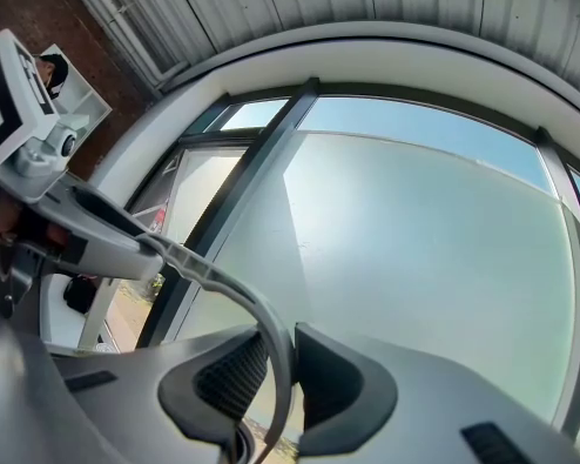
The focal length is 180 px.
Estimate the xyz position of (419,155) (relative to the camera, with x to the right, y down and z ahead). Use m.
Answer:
(0.580, -0.345, 0.660)

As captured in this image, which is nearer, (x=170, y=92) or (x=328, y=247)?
(x=328, y=247)

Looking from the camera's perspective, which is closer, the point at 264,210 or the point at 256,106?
the point at 264,210

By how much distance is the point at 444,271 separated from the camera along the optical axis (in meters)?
0.446

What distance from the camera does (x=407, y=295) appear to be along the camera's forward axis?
0.453 m

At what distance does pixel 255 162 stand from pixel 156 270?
739 mm

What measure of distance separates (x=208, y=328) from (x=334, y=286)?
1.574 feet

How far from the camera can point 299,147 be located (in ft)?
2.883

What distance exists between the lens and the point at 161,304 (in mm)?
528

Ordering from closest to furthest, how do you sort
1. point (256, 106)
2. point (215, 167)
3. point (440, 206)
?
point (440, 206) → point (215, 167) → point (256, 106)

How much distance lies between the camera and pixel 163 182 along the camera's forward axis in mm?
1175

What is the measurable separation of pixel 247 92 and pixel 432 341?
2.064 metres

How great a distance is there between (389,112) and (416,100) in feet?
0.807

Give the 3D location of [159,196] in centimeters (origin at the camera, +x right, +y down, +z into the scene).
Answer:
(-101.3, -28.2, 117.2)

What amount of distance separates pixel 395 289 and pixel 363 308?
11.3 cm

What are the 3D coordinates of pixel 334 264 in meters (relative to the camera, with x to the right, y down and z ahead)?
(0.144, 0.107, 0.562)

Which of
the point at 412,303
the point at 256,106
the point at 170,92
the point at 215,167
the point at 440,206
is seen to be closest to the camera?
the point at 412,303

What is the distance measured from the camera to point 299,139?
0.915 meters

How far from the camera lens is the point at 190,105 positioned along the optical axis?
47.24 inches

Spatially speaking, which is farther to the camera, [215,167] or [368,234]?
[215,167]

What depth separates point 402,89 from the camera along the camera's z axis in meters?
0.881

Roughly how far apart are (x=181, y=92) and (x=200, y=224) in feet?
4.987

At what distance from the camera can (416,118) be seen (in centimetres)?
79.3
